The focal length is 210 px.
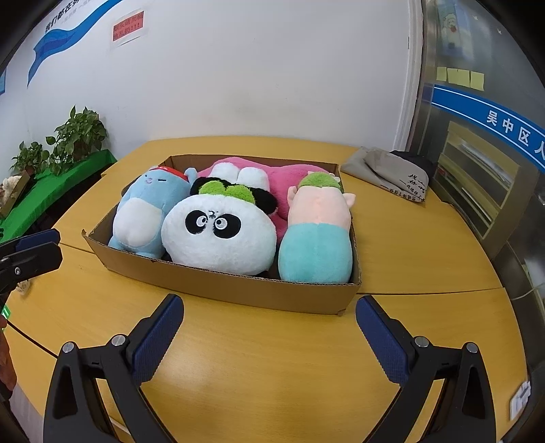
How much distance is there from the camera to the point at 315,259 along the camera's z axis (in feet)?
0.768

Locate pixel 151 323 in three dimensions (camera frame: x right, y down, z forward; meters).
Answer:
(-0.053, 0.040, 0.077)

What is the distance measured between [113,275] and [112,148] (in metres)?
1.139

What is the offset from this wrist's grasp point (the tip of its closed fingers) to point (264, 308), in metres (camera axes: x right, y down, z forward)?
(-0.009, 0.070, 0.160)

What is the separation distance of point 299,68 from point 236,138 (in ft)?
1.423

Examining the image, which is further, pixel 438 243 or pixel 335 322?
pixel 438 243

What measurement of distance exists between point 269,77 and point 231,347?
0.943 m

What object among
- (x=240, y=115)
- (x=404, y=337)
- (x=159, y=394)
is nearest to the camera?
(x=404, y=337)

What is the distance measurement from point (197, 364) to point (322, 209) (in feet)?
0.855

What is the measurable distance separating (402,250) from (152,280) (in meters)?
0.483

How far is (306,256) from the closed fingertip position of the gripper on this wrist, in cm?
11.8

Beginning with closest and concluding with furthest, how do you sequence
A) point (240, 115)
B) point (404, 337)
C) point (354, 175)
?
point (404, 337), point (354, 175), point (240, 115)

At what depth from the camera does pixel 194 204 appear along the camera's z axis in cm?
26.9

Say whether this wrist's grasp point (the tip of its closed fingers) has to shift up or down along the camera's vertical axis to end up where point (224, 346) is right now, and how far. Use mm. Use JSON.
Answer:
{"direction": "down", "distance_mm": 110}

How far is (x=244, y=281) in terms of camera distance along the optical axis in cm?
24.1

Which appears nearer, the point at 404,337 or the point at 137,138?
the point at 404,337

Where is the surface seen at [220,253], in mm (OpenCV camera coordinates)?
(-58, 21, 242)

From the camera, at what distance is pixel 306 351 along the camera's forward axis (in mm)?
242

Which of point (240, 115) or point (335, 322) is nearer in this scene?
point (335, 322)

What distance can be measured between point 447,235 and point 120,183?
1.036m

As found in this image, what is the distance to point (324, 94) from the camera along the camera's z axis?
733 mm

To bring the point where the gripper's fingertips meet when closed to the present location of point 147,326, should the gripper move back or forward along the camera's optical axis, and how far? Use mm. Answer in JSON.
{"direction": "back", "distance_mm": 55}

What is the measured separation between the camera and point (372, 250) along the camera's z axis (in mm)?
380

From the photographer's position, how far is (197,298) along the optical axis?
29.5 centimetres

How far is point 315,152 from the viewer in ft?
2.514

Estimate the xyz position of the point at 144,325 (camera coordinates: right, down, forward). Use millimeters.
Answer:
(-56, 40, 75)

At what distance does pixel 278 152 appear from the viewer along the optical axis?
29.10 inches
